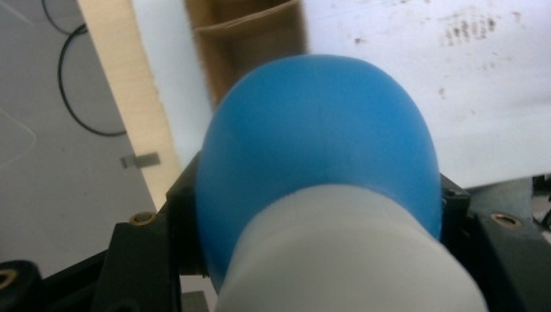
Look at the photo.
Prompt: Which sits in front relative to the camera, the surface at (122, 53) or the surface at (35, 109)?
Response: The surface at (122, 53).

Prompt: How far into the scene is the surface at (4, 217), counting from the camera (cm)?
Response: 126.8 centimeters.

Prompt: Which is nearer to the camera, would you say: the surface at (3, 221) or the surface at (429, 25)?
Response: The surface at (429, 25).

Prompt: the depth at the surface at (59, 130) (cm)?
Response: 114.4 centimeters.

Prompt: Could you estimate how far the surface at (96, 245) is from the camera (cm)?
Response: 130.0 centimeters.

Prompt: Not the pixel distance, the real one: how far is the surface at (3, 221) from the surface at (4, 217) (cm)?
Response: 2.3 centimeters.

